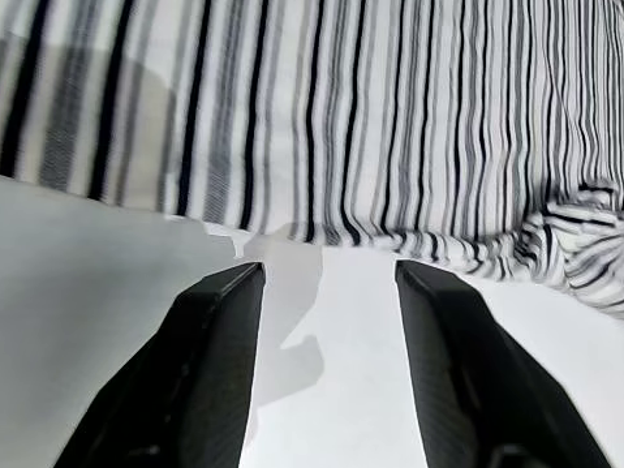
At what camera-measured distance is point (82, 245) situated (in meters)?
0.115

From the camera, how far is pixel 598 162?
0.801 ft

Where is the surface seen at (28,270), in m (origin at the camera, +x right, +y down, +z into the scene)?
(-0.074, 0.010, 0.108)

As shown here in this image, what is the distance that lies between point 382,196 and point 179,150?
81mm

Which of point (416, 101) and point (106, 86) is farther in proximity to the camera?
point (416, 101)

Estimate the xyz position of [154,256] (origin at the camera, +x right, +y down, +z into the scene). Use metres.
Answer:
(-0.048, 0.007, 0.123)

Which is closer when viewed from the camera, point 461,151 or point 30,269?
point 30,269

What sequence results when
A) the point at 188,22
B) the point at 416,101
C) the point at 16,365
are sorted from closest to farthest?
1. the point at 16,365
2. the point at 188,22
3. the point at 416,101

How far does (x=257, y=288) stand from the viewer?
97 millimetres

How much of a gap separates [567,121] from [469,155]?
94 mm

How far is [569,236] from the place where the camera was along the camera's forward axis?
210 millimetres

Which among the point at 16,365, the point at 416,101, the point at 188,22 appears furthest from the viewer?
the point at 416,101

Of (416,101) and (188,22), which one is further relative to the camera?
(416,101)

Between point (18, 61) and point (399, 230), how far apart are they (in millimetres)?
137

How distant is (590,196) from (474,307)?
21.3cm

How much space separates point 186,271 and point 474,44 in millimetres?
190

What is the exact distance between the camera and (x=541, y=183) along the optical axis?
0.215m

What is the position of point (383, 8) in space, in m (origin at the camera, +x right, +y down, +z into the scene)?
(0.033, -0.103, 0.184)

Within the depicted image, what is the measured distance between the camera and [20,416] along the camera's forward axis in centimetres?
10.2

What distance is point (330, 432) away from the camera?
0.454 ft

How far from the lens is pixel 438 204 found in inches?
7.11

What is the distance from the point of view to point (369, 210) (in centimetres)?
16.3

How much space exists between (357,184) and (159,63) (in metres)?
0.081
